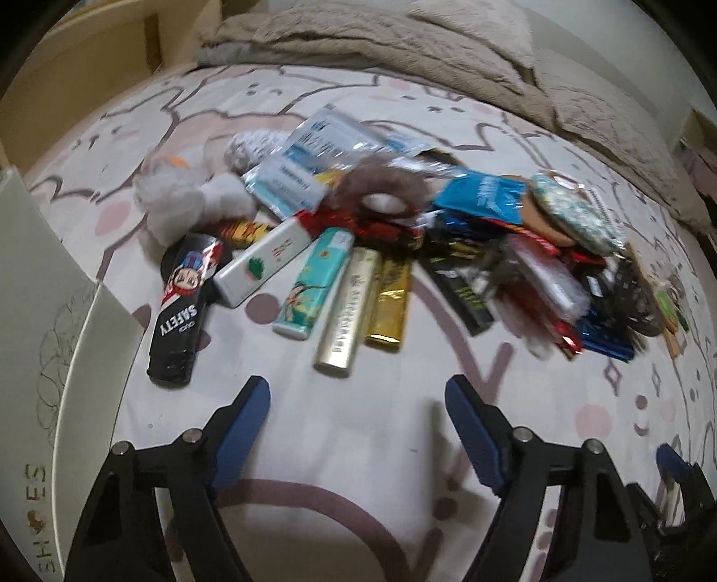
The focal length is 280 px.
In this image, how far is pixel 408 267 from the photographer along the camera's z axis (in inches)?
6.78

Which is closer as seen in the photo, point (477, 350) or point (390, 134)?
point (477, 350)

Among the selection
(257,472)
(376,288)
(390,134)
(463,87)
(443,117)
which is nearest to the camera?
(257,472)

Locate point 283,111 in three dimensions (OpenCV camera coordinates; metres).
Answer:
(-0.095, -0.260, 0.289)

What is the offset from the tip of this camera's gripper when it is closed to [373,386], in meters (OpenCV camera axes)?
(0.009, 0.004, 0.001)

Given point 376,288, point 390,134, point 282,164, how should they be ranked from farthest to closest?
point 390,134, point 282,164, point 376,288

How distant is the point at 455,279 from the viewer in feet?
0.54

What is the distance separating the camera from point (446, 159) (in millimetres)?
213

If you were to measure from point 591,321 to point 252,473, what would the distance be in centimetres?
25.2

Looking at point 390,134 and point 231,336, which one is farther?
point 390,134

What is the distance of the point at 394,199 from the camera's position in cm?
16.0

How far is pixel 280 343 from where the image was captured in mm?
138

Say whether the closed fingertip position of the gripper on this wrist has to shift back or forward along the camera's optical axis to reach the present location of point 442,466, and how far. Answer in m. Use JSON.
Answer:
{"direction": "back", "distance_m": 0.019}

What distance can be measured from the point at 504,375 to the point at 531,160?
0.34 meters

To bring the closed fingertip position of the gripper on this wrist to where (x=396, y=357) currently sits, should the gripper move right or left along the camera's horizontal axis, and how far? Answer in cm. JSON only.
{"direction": "right", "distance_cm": 2.1}

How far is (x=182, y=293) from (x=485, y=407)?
0.15 metres

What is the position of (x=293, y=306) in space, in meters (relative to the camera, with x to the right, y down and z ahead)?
(-0.034, 0.000, 0.147)

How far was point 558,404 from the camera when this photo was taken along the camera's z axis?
12.9 centimetres

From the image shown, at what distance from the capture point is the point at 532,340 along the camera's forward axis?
0.15 metres

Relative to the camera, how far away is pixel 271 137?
0.19m

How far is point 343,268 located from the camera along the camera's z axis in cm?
16.7

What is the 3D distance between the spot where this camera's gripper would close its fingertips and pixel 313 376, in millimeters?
21

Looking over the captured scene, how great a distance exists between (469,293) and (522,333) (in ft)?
0.15

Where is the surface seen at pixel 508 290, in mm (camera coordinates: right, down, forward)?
(106, -11, 170)

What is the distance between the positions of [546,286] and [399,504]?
0.474 feet

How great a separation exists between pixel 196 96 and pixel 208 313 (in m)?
0.44

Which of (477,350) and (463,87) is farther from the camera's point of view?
(463,87)
